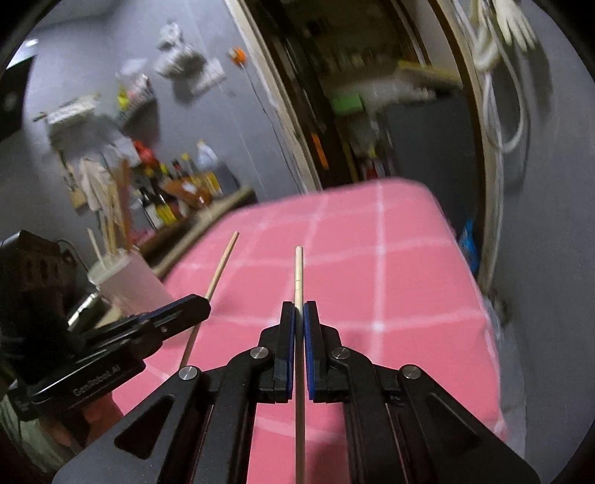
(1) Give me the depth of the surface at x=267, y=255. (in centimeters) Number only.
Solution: 34.8
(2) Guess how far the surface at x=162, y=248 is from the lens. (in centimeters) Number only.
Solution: 58.8
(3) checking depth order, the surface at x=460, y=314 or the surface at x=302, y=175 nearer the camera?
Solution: surface at x=460, y=314
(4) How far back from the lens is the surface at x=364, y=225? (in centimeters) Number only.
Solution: 31.8
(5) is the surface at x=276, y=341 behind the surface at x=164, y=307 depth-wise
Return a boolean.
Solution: false
